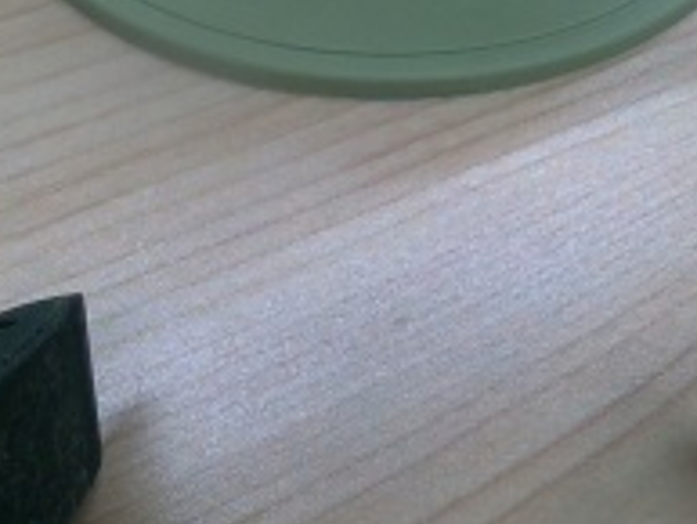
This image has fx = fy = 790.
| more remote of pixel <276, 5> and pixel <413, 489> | Pixel <276, 5> |
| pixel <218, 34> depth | 13.2 cm |
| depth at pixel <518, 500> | 9.7 cm |
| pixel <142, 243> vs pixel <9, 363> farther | Pixel <142, 243> |
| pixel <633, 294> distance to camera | 11.3 cm |
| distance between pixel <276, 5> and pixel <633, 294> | 7.6 cm |
